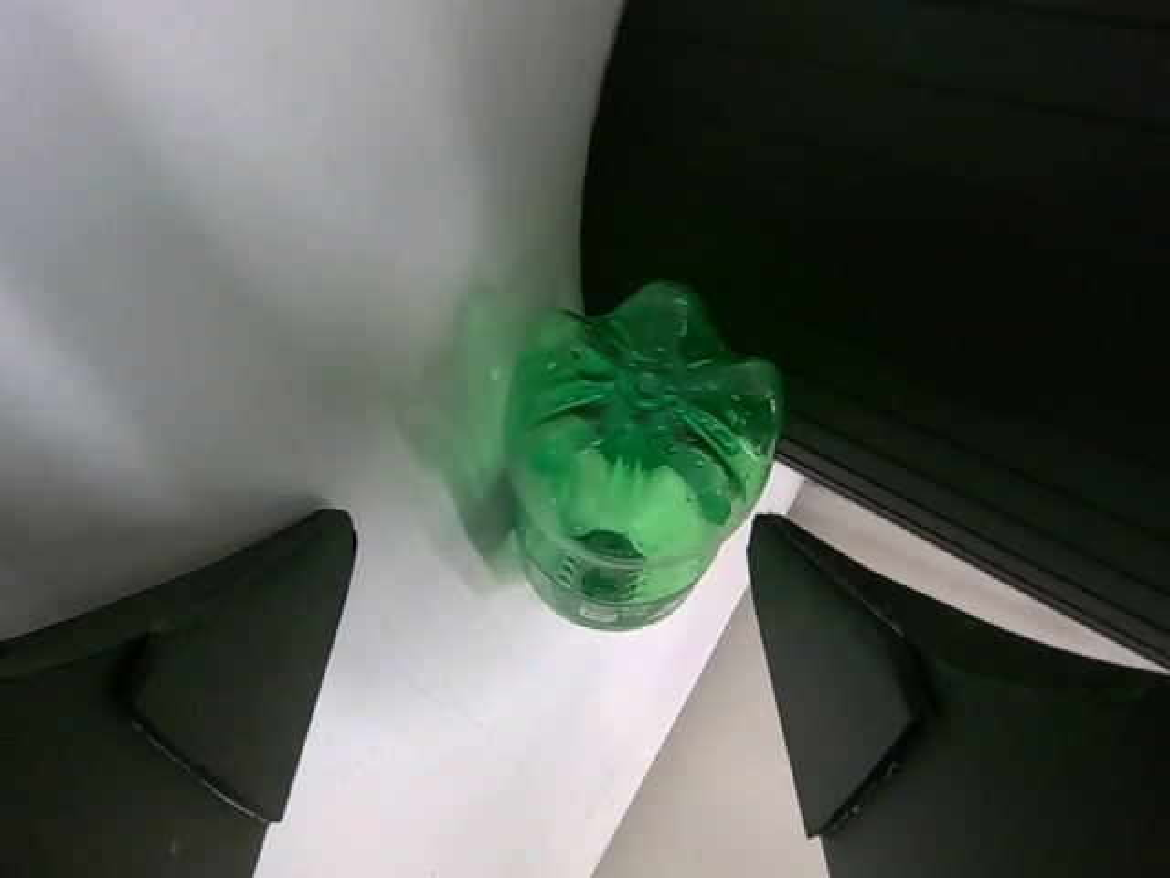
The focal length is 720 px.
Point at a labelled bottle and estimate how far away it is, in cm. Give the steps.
Position in the image: (640, 428)
Endpoints: (515, 370), (732, 531)
Size in pixels = sqrt((732 - 515)^2 + (531 - 370)^2) = 270 px
Actual size: about 5.9 cm
Distance from the camera = focal length * actual size / size in pixels = 720 * 5.9 / 270 = 15.7 cm
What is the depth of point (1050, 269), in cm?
12.3
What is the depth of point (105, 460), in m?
0.098
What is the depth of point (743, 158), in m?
0.152
